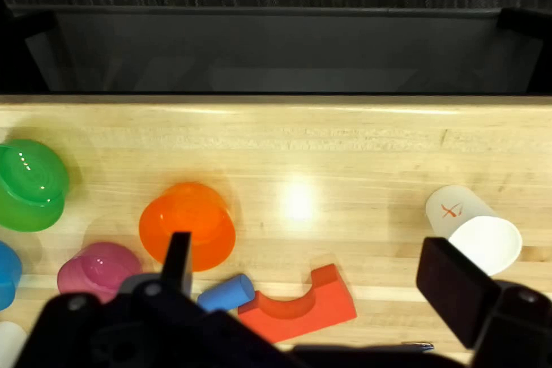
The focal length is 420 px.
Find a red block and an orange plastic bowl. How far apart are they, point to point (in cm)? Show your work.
Red block: pixel (279, 320), depth ≈ 58.2 cm
Orange plastic bowl: pixel (188, 210), depth ≈ 53.4 cm
Offset in the image plane ≈ 19.8 cm
Depth offset = 58.2 − 53.4 = 4.8 cm
Distance = √(offset in the image plane² + depth offset²) = √(19.8² + 4.8²) = 20.4 cm
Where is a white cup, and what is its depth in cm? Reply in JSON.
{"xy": [486, 236], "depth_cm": 42.6}
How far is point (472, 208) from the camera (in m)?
0.440
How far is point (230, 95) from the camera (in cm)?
48.7
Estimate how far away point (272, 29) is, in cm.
132.6
